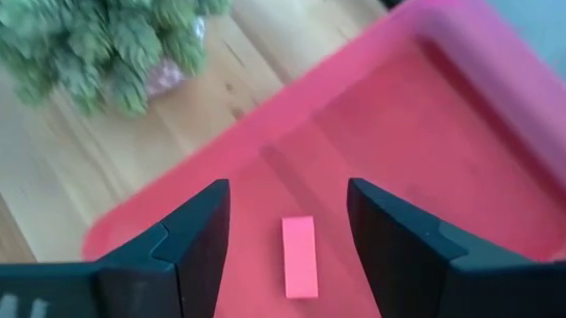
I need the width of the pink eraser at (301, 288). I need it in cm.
The real-world width of the pink eraser at (301, 288) is close to 2.1 cm.
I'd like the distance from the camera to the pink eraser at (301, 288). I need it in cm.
The camera is separated from the pink eraser at (301, 288) by 22.0 cm.
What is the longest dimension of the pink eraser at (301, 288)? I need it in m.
At its longest, the pink eraser at (301, 288) measures roughly 0.051 m.
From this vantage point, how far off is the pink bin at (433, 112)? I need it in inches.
The pink bin at (433, 112) appears at a camera distance of 9.5 in.
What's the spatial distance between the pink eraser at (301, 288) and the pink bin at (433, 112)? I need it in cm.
The 3D distance between the pink eraser at (301, 288) and the pink bin at (433, 112) comes to 15.3 cm.
